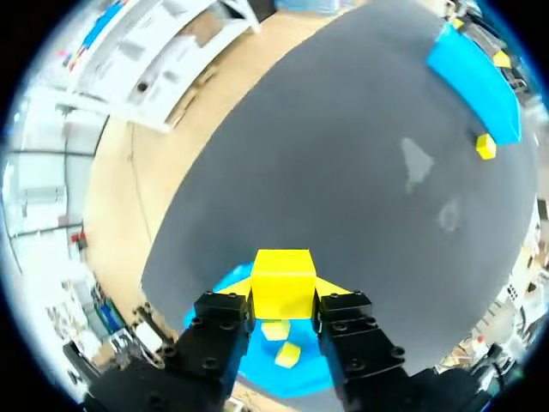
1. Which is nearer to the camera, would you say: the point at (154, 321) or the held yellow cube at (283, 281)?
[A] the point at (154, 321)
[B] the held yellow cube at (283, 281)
[B]
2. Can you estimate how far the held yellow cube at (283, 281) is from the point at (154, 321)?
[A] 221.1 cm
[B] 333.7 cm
[A]
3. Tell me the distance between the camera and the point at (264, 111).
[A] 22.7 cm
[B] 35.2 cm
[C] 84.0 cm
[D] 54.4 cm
[A]
